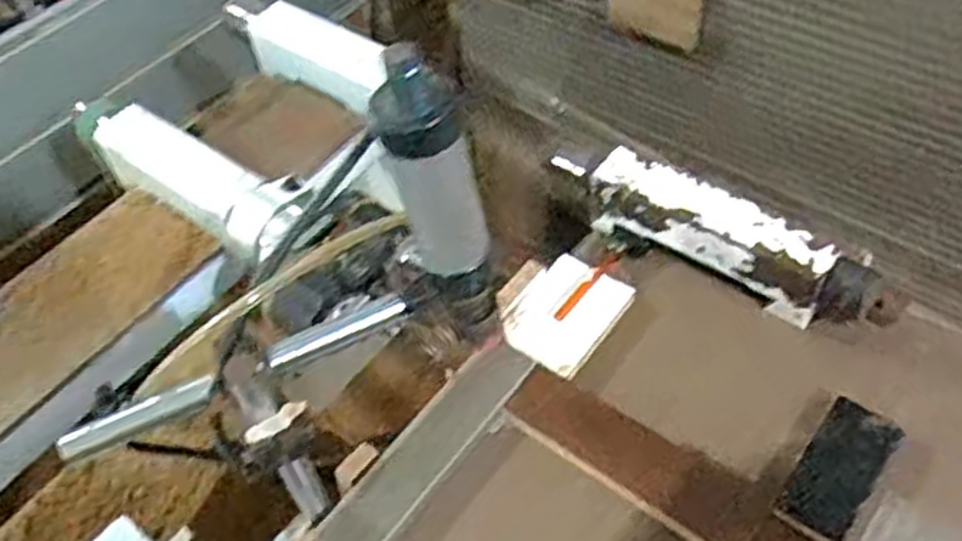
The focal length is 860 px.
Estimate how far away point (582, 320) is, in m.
0.680
